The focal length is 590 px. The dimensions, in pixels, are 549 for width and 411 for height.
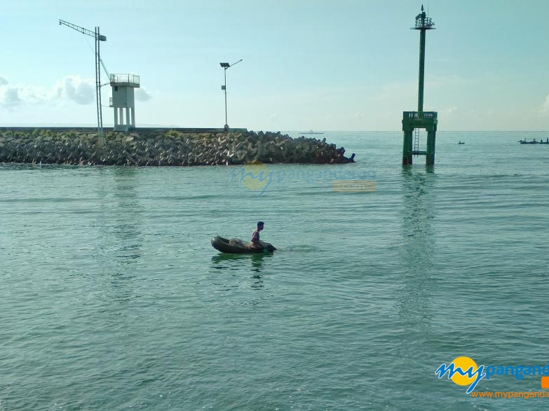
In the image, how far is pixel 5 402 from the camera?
45.0ft

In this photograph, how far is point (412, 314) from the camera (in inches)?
781

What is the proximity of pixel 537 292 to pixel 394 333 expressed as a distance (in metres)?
7.43

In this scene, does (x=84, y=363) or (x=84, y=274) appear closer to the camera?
(x=84, y=363)

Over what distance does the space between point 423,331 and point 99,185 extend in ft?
149

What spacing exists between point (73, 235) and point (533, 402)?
87.8 ft

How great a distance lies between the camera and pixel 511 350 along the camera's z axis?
1674 cm

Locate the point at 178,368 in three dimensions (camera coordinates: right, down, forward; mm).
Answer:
(-2564, 4360, 15611)

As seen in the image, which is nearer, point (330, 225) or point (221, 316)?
point (221, 316)

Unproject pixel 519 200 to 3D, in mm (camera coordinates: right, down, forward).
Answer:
(20147, -402, 48786)

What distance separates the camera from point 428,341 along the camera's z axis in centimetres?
1761

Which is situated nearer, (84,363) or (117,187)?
(84,363)

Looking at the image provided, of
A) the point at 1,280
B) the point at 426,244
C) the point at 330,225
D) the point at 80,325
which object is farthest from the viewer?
the point at 330,225

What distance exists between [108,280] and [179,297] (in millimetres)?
4094

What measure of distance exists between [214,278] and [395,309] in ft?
26.1

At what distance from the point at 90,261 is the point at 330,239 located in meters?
12.7

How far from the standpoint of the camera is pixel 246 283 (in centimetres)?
2371

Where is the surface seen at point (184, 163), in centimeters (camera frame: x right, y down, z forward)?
(-1199, -562, 7815)

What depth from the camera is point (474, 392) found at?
14.5 m

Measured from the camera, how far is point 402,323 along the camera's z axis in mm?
19019

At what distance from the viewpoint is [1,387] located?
14.4 metres

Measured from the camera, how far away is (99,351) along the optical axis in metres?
16.7

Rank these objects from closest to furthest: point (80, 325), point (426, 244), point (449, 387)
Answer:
point (449, 387), point (80, 325), point (426, 244)
